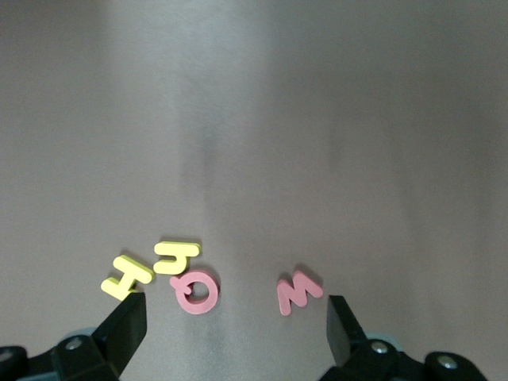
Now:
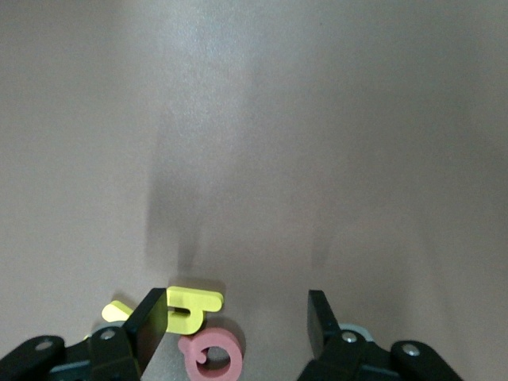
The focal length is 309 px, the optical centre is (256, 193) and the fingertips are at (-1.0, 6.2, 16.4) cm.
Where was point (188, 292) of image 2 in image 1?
[174, 244]
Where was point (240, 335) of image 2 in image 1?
[215, 272]
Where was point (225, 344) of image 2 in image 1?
[204, 280]
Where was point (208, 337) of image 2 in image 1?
[191, 275]
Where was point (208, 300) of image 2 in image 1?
[189, 249]
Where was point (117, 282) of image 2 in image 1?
[122, 242]
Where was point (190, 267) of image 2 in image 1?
[176, 227]
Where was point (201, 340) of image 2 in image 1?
[186, 278]
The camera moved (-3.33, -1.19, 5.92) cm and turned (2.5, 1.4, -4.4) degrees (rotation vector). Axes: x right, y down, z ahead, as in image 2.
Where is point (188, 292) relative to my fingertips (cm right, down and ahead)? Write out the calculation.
Same point in image 1: (174, 244)
Lens distortion: small
Without the rotation = (174, 244) rotated by (-2.5, -1.4, 4.4) degrees = (161, 251)
Parallax in y = 251 − 292 = -41 px
Pixels from centre = 251 − 193 = 58 px
Depth = (focal length × move down − pixels from centre × move ahead) / parallax = (309 × (-1.19) − 58 × 5.92) / (-41) = (-367.71 − 343.36) / (-41) = -711.07 / (-41) = 17.3 cm
Right of the camera = (x − centre x) × depth / focal length = (188 − 256) × 17.3 / 309 = -3.8 cm
Down from the camera = (y − centre y) × depth / focal length = (292 − 193) × 17.3 / 309 = 5.5 cm
From the fingertips = (right, down, depth) − fingertips = (-3.8, 5.5, 17.3) − (-1.0, 6.2, 16.4) = (-2.8, -0.7, 0.9) cm
Between the fingers? maybe
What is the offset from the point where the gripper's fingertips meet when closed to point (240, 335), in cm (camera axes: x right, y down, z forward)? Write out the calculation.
Same point in image 1: (215, 272)
Lens distortion: small
Without the rotation = (215, 272) rotated by (-2.5, -1.4, 4.4) degrees = (200, 283)
Parallax in y = 283 − 335 = -52 px
Pixels from centre = 283 − 193 = 90 px
Depth = (focal length × move down − pixels from centre × move ahead) / parallax = (309 × (-1.19) − 90 × 5.92) / (-52) = (-367.71 − 532.8) / (-52) = -900.51 / (-52) = 17.3 cm
Right of the camera = (x − centre x) × depth / focal length = (240 − 256) × 17.3 / 309 = -0.9 cm
Down from the camera = (y − centre y) × depth / focal length = (335 − 193) × 17.3 / 309 = 8.0 cm
From the fingertips = (right, down, depth) − fingertips = (-0.9, 8.0, 17.3) − (-1.0, 6.2, 16.4) = (0.1, 1.8, 0.9) cm
Between the fingers? no
